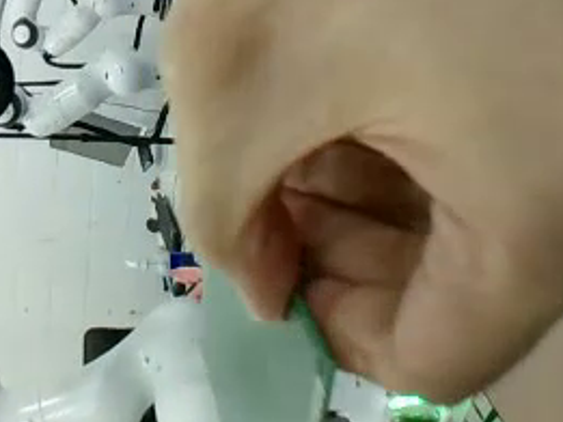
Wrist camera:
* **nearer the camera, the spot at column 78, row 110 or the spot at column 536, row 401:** the spot at column 536, row 401
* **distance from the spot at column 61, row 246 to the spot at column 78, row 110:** 1.74 metres
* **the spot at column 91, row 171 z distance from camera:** 3.36 metres
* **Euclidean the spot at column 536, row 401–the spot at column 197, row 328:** 0.47 metres
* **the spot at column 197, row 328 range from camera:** 0.96 metres
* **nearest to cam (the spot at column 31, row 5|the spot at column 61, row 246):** the spot at column 31, row 5
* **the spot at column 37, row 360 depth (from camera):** 3.70 metres
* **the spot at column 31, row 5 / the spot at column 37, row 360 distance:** 1.89 metres
